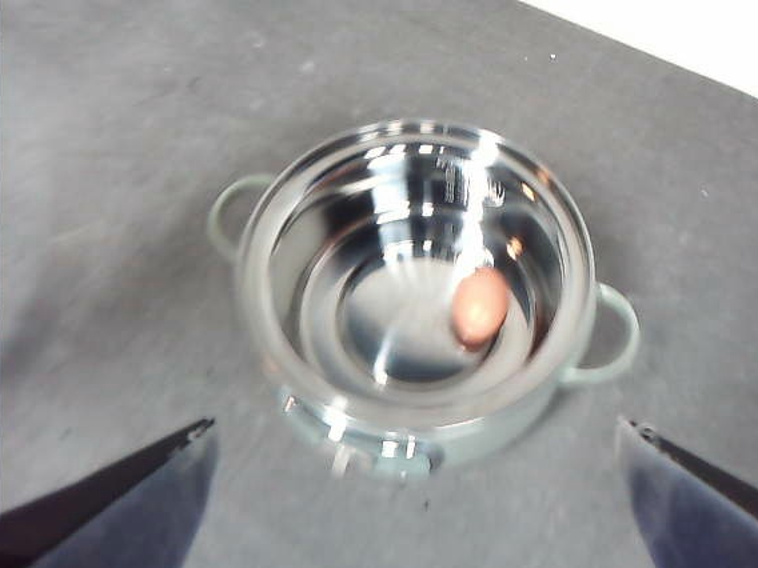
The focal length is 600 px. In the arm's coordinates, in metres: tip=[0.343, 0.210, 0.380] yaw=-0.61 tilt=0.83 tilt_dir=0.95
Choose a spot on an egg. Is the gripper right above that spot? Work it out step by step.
Egg: at (481, 299)
Spot straight below the gripper: (419, 560)
Error right in the image ≈ 0.044 m
Error up in the image ≈ 0.183 m
Image right, in the arm's axes = (cos(yaw), sin(yaw)) = (cos(-0.61), sin(-0.61)) = (0.820, -0.573)
Image up, in the arm's axes = (-sin(yaw), cos(yaw)) = (0.573, 0.820)
Move = error right × image right + error up × image up = 0.044 × (0.820, -0.573) + 0.183 × (0.573, 0.820) = (0.141, 0.125) m
New position = tip + move = (0.343, 0.210) + (0.141, 0.125) = (0.484, 0.335) m
Length of the move = √(0.141² + 0.125²) = 0.188 m
Lined up (within 0.02 m)? 0.188 ≥ 0.02, so no
